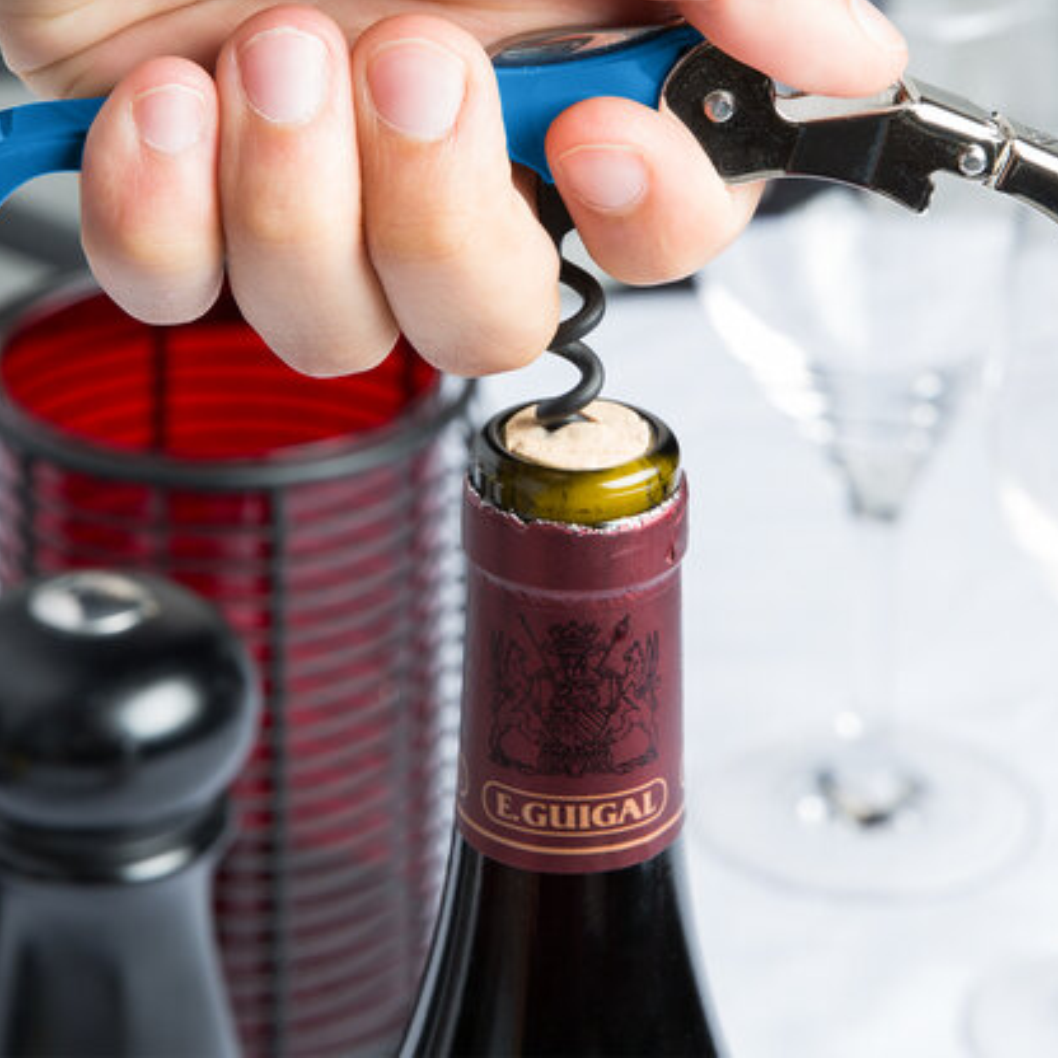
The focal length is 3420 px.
how long is the thing, the maroon foil capsule

4.5 cm

Estimate the distance from the camera to the blue corkscrew handle.

49.1 cm

camera to the wine bottle @ column 568, row 754 distance pls

44.8 cm

